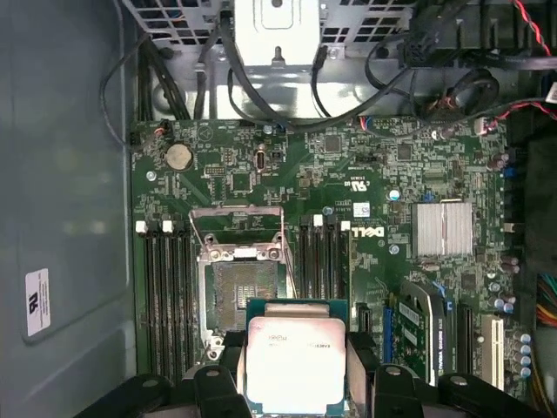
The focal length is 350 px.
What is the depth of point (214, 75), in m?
0.291
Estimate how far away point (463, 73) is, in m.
0.268
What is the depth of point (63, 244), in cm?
19.1
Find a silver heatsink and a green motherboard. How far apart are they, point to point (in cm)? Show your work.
Silver heatsink: at (444, 228), depth ~ 27.0 cm
Green motherboard: at (354, 204), depth ~ 28.0 cm
Offset across the image ~ 7.2 cm
Depth offset = 28.0 - 27.0 = 1.0 cm
Distance = sqrt(offset across the image**2 + depth offset**2) = sqrt(7.2**2 + 1.0**2) = 7.3 cm
